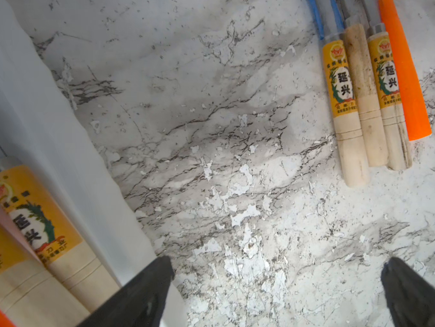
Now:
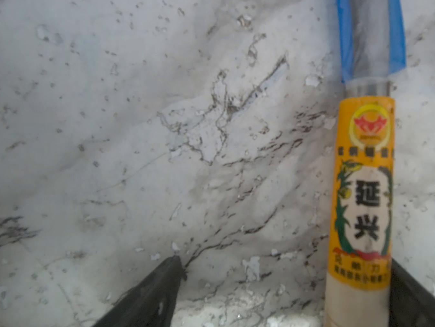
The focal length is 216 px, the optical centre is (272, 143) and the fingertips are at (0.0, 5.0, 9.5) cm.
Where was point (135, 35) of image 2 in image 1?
out of view
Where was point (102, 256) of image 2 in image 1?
[161, 107]
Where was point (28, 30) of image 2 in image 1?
out of view
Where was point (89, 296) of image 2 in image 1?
[152, 129]
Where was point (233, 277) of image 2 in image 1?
[233, 124]
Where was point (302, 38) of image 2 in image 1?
[272, 12]
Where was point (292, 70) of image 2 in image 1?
[266, 26]
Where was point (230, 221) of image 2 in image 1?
[233, 95]
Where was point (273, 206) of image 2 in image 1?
[254, 90]
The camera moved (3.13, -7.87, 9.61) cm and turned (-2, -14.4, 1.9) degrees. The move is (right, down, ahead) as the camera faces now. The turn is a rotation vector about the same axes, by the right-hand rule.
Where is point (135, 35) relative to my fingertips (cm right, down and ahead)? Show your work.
Same point in image 1: out of view, so can't triangulate
Estimated depth ≈ 9.3 cm
Right of the camera ≈ -5.9 cm
Down from the camera ≈ -4.3 cm
Offset = (right, down, depth) − fingertips = (-5.9, -4.3, 9.3) − (0.0, 5.0, 9.5) = (-5.9, -9.3, -0.2) cm
Would closing now pinch that exact spot? no
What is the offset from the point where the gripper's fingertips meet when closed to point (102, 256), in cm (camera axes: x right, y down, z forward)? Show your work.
Same point in image 1: (161, 107)
Lens distortion: small
Without the rotation = (161, 107) rotated by (2, 14.4, -1.9) degrees = (221, 105)
Shift in y = 105 − 256 = -151 px
Pixels from centre = 105 − 143 = -38 px
Depth = (focal length × move down − pixels from centre × move ahead) ÷ shift = (216 × (-7.87) − (-38) × 9.61) ÷ (-151) = (-1699.92 − (-365.18)) ÷ (-151) = -1334.74 ÷ (-151) = 8.8 cm
Right of the camera ≈ -6.9 cm
Down from the camera ≈ 4.3 cm
Offset = (right, down, depth) − fingertips = (-6.9, 4.3, 8.8) − (0.0, 5.0, 9.5) = (-6.9, -0.7, -0.7) cm
Would closing now pinch that exact spot? no
